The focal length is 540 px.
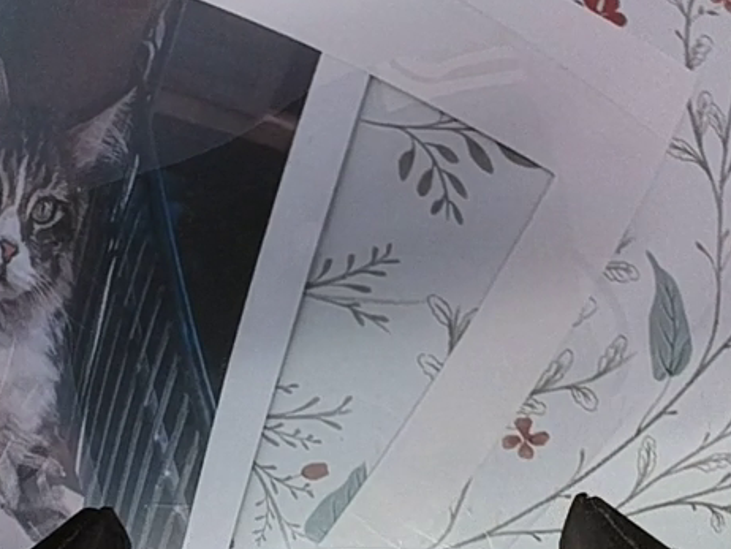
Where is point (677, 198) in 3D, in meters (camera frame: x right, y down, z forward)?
(0.087, -0.021, 0.132)

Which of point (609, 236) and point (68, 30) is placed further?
point (68, 30)

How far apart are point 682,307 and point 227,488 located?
0.147 metres

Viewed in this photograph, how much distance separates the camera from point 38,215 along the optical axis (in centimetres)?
17.2

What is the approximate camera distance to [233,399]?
0.158 metres

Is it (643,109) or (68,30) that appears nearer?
(643,109)

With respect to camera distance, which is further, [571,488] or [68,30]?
[68,30]

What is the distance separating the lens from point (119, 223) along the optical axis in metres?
0.165

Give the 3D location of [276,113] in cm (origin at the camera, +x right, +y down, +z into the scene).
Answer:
(-2.6, -4.8, 15.3)

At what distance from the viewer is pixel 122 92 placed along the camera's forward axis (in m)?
0.164

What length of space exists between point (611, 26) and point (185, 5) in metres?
0.135

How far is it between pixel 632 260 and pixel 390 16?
9.8cm

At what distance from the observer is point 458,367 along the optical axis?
0.145 m

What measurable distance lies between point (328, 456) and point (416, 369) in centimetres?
3.7

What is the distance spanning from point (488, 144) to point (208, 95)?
0.284 feet

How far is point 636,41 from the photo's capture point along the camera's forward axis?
133mm

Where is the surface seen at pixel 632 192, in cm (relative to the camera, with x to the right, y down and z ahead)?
(7.3, -2.2, 13.5)

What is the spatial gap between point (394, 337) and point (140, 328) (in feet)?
0.270

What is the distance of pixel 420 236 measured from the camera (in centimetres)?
14.7

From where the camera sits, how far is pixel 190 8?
159 millimetres

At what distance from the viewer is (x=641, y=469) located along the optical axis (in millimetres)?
135
